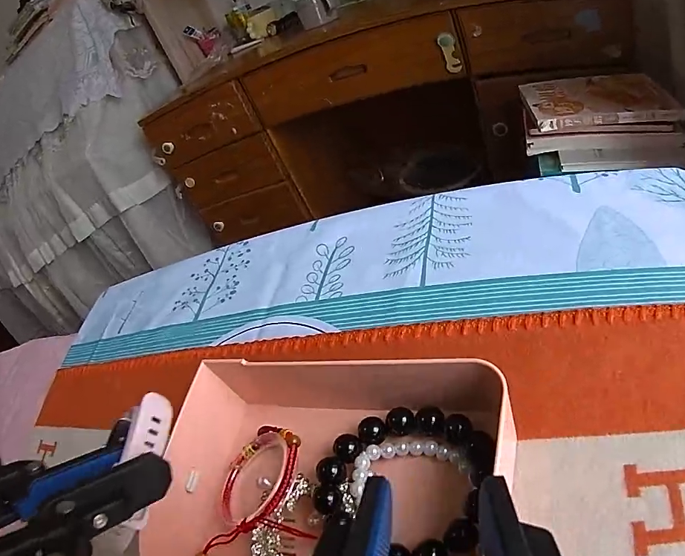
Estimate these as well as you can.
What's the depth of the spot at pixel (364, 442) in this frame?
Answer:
About 21.7 cm.
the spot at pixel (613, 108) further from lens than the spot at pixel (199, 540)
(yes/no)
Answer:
Yes.
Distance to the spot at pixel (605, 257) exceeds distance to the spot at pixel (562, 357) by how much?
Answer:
About 3.7 cm.
